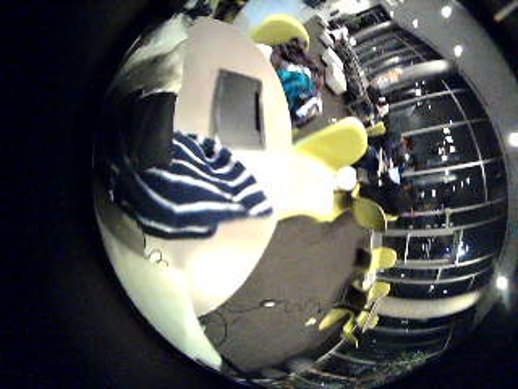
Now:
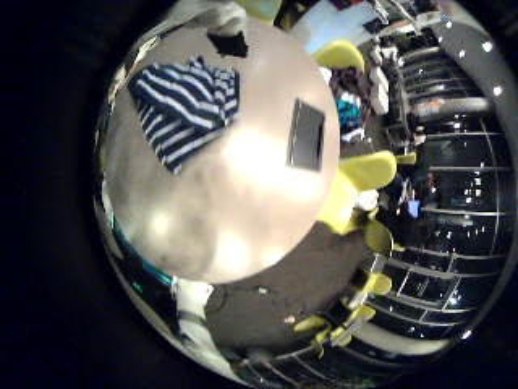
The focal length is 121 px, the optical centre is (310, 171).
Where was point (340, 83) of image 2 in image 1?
[283, 56]
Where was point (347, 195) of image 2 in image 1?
[322, 179]
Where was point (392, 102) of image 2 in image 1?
[350, 81]
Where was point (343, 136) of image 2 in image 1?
[297, 111]
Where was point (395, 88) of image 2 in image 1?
[351, 66]
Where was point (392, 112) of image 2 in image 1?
[351, 89]
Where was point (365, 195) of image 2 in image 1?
[341, 175]
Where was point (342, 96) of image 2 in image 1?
[286, 68]
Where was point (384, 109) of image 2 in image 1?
[342, 87]
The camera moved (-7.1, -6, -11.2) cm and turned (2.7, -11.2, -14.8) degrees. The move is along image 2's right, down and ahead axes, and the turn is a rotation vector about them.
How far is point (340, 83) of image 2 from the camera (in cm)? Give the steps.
Same point in image 1: (283, 56)
Lens distortion: too large to triangulate
Estimated depth ≈ 63.9 cm
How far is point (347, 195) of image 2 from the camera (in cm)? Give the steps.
Same point in image 1: (322, 179)
Lens distortion: small
Corrected for the turn = (322, 179) rotated by (-2.7, 11.2, 14.8) degrees = (343, 191)
Shift in x = 343 - 347 = -4 px, too small to triangulate
Estimated depth ≈ 99.6 cm
